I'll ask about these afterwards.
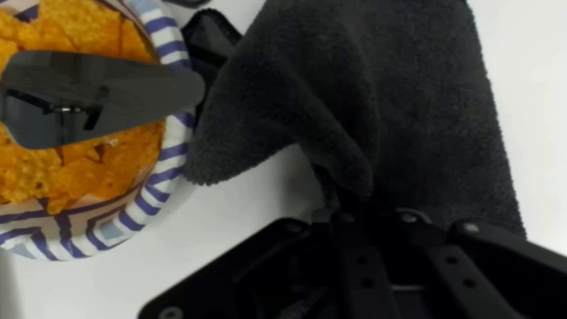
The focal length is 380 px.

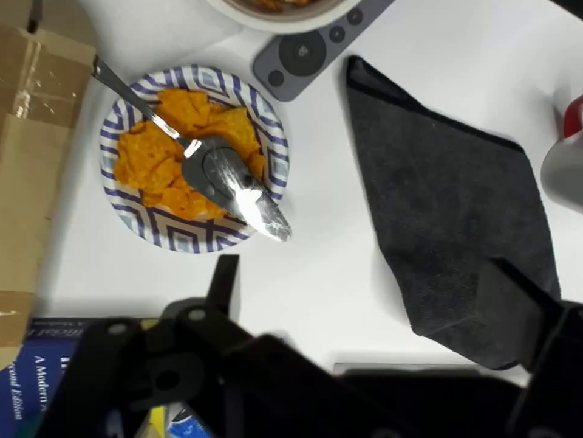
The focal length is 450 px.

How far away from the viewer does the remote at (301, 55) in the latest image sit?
approx. 14.3 in

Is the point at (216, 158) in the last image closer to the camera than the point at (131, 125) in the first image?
no

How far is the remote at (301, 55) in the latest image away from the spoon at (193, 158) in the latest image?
approx. 4.8 in

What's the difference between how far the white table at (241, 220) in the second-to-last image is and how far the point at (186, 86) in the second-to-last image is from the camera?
approx. 1.7 in

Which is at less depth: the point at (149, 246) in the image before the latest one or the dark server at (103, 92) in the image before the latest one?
the dark server at (103, 92) in the image before the latest one

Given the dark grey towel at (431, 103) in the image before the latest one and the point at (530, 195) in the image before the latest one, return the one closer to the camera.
the dark grey towel at (431, 103) in the image before the latest one

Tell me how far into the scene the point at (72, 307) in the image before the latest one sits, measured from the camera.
approx. 8.7 in

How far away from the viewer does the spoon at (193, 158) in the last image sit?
approx. 13.9 in

